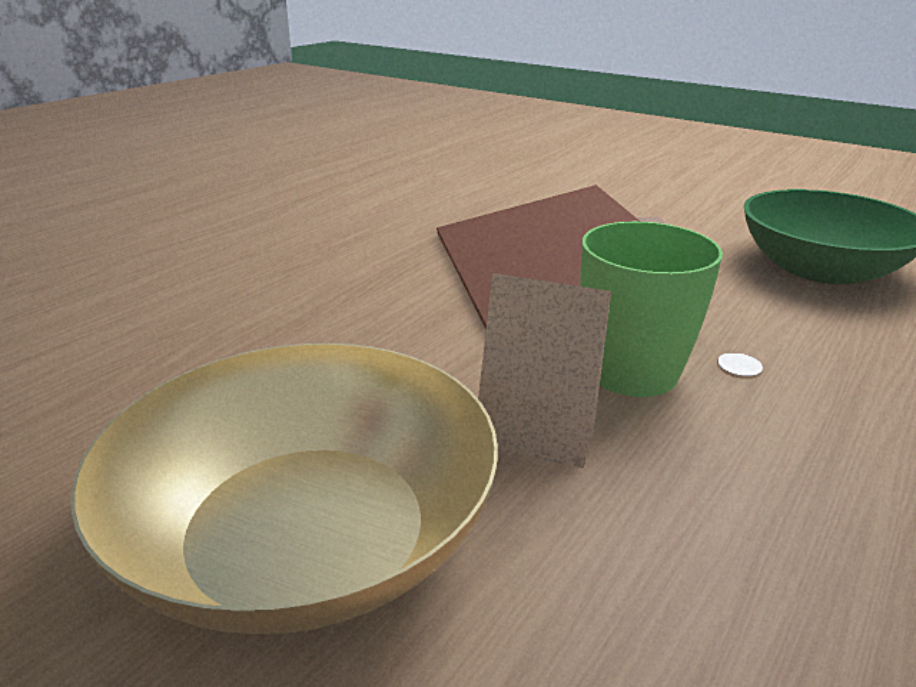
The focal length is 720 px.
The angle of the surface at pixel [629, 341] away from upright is 8°.
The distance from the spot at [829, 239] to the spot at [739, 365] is 188 mm.
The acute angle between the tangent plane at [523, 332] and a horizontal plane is 73°.
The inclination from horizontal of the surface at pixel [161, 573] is 42°.
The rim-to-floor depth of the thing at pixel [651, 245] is 59 mm.
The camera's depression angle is 30°.
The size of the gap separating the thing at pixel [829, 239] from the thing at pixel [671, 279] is 112 mm.
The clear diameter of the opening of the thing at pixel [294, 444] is 132 mm.
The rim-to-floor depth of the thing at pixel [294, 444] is 35 mm.
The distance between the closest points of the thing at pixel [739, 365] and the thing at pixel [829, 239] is 95 mm.
